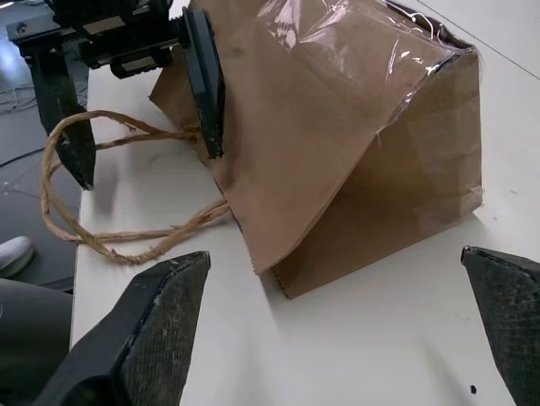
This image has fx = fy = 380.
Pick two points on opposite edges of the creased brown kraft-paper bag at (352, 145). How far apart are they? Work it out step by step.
True span ~ 16.2 cm
Endpoints: (199, 150), (479, 142)
Span in pixels = sqrt((479 - 199)**2 + (150 - 142)**2) = 280 px
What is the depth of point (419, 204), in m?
0.200
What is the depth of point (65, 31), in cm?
18.7
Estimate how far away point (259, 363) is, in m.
0.155
